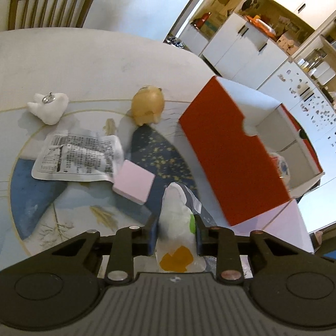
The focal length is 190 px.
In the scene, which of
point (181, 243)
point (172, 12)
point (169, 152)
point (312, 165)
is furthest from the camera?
point (172, 12)

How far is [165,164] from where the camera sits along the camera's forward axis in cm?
27.6

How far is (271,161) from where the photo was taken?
210 millimetres

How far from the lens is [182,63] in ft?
1.609

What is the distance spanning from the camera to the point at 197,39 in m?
2.316

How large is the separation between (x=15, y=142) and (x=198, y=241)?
23.1 cm

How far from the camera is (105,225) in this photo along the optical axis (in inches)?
7.61

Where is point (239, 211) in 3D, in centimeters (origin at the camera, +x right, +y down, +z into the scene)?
(9.9, 6.1, 25.6)

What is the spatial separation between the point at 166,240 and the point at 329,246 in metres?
2.379

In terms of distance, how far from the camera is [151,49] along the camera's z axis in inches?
17.82

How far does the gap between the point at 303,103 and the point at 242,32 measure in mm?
1097

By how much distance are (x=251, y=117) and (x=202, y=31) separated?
99.60 inches

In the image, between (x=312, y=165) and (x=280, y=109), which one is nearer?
(x=312, y=165)

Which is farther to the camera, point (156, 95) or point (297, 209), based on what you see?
point (297, 209)

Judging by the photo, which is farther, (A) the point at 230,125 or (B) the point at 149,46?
(B) the point at 149,46

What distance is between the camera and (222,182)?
276mm

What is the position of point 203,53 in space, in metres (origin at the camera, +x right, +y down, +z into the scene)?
(0.462, -1.560, 2.292)

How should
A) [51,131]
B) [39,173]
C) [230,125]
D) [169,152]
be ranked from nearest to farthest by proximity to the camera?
[39,173] < [51,131] < [230,125] < [169,152]

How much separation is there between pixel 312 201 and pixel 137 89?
1999mm

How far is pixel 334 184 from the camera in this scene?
1.331 meters

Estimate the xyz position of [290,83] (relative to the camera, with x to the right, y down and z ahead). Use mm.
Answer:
(1206, -857, 1503)

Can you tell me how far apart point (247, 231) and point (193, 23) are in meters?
3.008

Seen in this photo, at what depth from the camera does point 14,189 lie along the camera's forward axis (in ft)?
0.522
